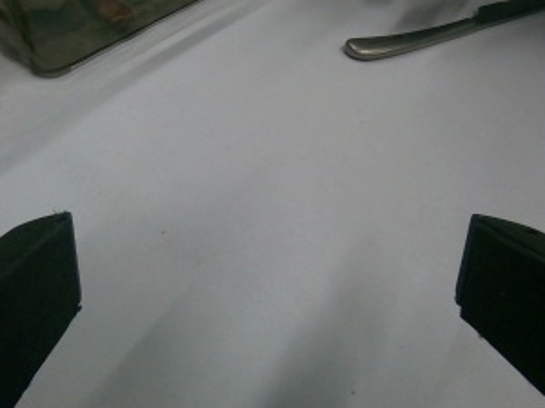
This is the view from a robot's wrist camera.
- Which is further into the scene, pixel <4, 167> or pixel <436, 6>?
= pixel <436, 6>
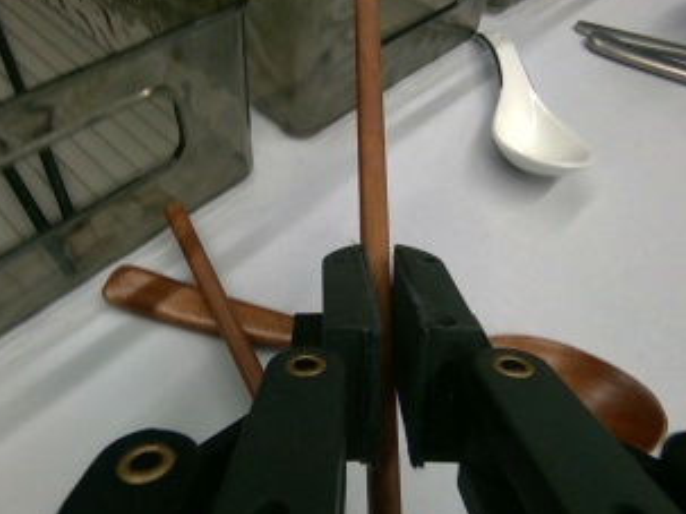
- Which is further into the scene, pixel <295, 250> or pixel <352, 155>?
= pixel <352, 155>
